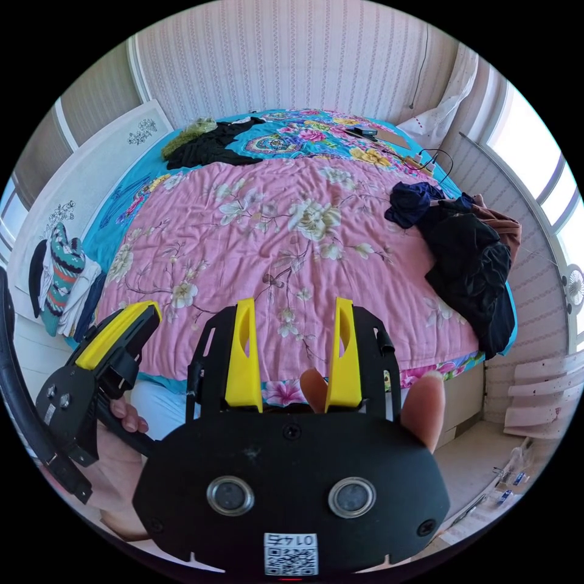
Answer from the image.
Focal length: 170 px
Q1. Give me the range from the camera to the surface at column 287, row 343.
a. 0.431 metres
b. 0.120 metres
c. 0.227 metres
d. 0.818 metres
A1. a

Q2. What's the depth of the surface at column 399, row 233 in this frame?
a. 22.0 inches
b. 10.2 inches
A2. a

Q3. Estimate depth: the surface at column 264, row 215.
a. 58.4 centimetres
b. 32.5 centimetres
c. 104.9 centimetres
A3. a

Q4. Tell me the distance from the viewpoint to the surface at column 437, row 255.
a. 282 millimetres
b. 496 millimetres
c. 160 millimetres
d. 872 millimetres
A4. b

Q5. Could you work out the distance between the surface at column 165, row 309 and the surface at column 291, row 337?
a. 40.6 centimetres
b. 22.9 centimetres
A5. a

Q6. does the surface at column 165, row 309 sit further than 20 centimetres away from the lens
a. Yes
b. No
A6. a

